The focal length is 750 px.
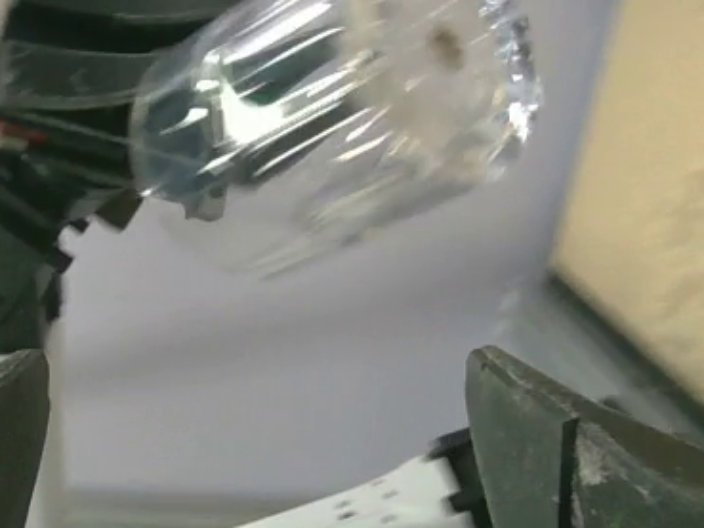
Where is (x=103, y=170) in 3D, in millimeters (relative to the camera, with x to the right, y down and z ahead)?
(-96, -36, 281)

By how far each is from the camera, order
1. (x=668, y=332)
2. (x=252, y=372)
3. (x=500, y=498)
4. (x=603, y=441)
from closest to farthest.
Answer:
(x=603, y=441) < (x=500, y=498) < (x=668, y=332) < (x=252, y=372)

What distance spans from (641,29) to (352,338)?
0.371m

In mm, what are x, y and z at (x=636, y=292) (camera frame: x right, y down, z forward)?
(200, 21, 558)

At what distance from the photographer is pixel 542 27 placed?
0.680m

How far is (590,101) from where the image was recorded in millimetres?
635

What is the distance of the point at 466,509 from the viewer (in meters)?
0.449

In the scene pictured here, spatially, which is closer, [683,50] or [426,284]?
[683,50]

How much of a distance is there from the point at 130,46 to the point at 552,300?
1.628ft

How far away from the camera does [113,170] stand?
28.0 cm

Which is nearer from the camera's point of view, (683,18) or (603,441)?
(603,441)

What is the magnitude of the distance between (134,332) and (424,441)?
0.332m

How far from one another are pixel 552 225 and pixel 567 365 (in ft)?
0.406

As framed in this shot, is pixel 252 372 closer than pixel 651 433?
No

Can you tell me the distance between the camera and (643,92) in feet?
1.856

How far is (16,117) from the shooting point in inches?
9.89

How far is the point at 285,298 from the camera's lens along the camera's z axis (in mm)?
726

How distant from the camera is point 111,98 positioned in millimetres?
253

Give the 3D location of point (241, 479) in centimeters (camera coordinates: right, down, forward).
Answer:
(-12.0, 23.2, 79.3)

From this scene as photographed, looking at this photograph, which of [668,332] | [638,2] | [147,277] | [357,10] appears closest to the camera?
[357,10]

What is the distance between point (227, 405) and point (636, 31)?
1.617 ft

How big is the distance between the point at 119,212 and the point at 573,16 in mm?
476

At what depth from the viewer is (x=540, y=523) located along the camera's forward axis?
0.112 m
